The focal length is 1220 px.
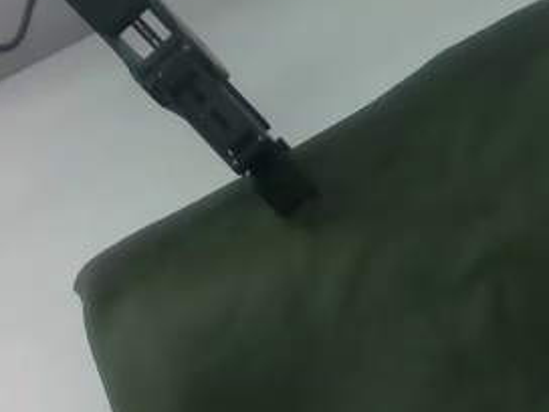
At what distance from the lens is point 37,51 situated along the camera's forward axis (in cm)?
81.9

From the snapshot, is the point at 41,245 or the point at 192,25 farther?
the point at 192,25

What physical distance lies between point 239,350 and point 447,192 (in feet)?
0.319

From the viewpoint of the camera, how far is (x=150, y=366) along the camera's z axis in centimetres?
44.2

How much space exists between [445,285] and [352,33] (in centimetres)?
26.0

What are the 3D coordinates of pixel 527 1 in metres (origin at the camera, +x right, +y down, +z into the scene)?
(0.123, -0.100, 0.588)

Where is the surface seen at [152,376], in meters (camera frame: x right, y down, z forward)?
(-0.042, 0.060, 0.437)

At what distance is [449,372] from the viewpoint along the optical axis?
0.382m

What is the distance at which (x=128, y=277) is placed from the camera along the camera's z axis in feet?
1.650

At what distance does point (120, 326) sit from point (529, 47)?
7.79 inches

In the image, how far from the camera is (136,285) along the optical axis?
19.44 inches

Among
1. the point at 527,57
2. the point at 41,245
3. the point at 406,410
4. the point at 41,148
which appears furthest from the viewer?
the point at 41,148

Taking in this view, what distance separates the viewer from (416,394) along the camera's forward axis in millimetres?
380

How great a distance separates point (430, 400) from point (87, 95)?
1.293ft

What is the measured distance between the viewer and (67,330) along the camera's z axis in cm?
50.9

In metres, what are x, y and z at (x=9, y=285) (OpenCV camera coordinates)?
(-0.116, 0.035, 0.562)

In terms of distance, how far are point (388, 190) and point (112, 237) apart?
148 mm

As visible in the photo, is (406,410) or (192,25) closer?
(406,410)

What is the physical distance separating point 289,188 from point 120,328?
0.272ft

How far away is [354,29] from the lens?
0.646m

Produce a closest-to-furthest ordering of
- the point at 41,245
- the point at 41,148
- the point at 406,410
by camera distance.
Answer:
1. the point at 406,410
2. the point at 41,245
3. the point at 41,148

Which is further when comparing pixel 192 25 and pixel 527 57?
pixel 192 25

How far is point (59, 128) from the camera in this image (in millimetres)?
696
